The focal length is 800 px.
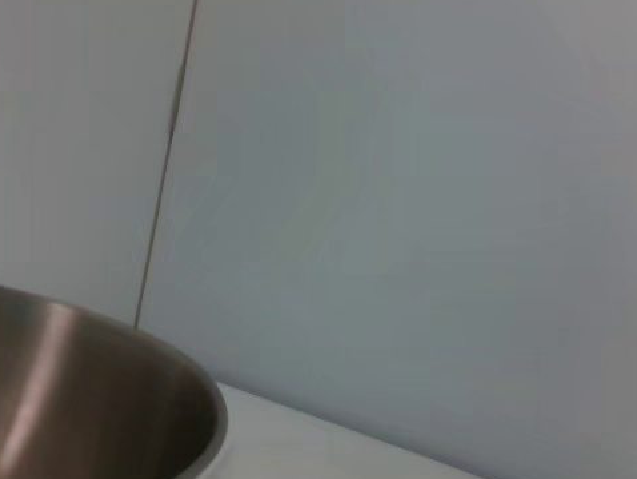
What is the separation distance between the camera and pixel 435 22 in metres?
0.494

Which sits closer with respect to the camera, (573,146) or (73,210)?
(573,146)

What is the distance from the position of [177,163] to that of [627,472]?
35.8 cm

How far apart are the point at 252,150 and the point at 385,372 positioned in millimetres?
176

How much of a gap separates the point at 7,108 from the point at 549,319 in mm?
449

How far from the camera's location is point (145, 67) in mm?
593

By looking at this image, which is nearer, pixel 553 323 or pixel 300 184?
pixel 553 323

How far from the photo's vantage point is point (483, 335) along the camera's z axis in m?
0.489

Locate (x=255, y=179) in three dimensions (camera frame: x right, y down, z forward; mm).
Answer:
(-43, -41, 557)

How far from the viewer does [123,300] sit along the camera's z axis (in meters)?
0.612

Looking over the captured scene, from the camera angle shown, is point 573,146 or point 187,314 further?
point 187,314

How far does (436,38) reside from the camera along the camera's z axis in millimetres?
494

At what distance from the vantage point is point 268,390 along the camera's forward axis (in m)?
0.559

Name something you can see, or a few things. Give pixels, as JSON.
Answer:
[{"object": "bowl", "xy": [52, 426]}]

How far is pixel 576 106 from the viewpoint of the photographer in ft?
1.503

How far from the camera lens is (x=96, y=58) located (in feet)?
2.011

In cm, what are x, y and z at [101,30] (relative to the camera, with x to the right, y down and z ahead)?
(-16.0, -15.5, 60.9)

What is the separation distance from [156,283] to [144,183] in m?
0.074
